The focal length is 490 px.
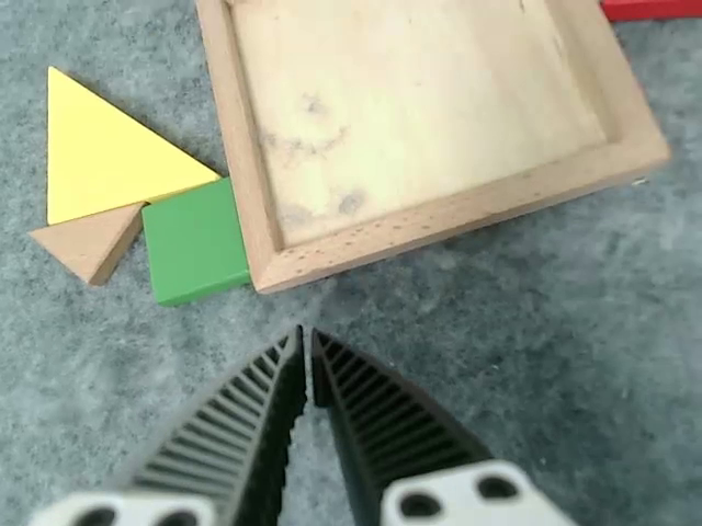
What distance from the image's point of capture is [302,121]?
0.519 feet

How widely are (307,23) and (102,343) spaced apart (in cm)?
12.7

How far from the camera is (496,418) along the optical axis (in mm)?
130

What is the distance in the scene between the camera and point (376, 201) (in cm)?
14.8

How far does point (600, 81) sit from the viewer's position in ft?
0.44

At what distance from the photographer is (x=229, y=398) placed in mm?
98

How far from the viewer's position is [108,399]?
0.538ft

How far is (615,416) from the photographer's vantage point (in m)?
0.12

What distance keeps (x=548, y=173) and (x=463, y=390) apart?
0.206 ft

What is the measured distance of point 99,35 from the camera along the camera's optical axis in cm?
20.3

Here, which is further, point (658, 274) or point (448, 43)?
point (448, 43)

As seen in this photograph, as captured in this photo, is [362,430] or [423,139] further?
[423,139]

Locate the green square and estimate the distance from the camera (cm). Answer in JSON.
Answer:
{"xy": [194, 242], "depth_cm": 15.9}

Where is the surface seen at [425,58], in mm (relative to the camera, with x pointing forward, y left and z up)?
(152, -22, 63)

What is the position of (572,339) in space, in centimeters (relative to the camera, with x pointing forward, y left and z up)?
(13.0, -5.7, -1.9)

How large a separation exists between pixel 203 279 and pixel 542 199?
102 mm

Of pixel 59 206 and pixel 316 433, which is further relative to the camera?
pixel 59 206

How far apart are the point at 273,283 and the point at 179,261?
36mm
